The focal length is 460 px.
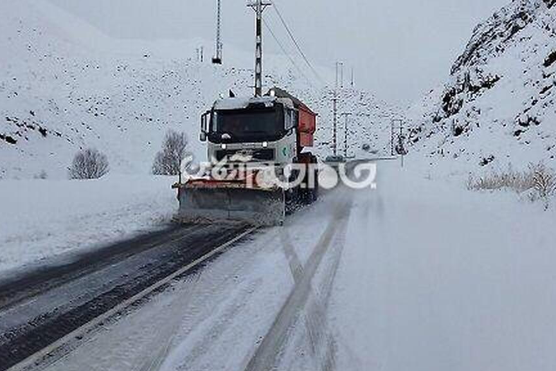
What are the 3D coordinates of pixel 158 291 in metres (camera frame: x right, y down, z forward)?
(-1.38, 1.22, 5.27)

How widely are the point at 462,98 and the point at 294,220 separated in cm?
2889

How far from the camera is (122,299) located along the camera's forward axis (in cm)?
499

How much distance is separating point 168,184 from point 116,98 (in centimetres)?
4399

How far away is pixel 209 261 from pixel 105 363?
331 cm

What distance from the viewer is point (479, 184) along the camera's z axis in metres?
14.2

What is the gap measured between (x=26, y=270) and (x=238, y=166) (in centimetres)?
632

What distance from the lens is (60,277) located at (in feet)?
19.2

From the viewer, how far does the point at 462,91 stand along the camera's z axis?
36.6m

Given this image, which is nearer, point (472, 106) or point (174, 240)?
point (174, 240)

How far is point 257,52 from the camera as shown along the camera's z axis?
2340 cm

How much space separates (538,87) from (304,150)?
1485 centimetres

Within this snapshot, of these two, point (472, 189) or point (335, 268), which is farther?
point (472, 189)

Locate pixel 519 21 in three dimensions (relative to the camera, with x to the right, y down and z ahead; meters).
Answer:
(18.68, -12.70, 35.26)

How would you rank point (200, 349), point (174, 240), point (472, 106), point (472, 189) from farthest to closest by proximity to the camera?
1. point (472, 106)
2. point (472, 189)
3. point (174, 240)
4. point (200, 349)

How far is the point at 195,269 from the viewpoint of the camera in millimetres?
6296

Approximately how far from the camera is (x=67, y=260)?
6.80m

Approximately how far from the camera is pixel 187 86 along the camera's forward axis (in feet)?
220

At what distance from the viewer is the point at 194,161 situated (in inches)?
1274

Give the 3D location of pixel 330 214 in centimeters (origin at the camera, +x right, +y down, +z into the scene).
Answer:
(138, 76, 1217)

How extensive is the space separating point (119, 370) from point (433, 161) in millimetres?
29115

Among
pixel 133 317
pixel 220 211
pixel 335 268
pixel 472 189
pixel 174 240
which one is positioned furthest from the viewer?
pixel 472 189

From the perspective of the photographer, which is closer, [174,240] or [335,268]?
[335,268]
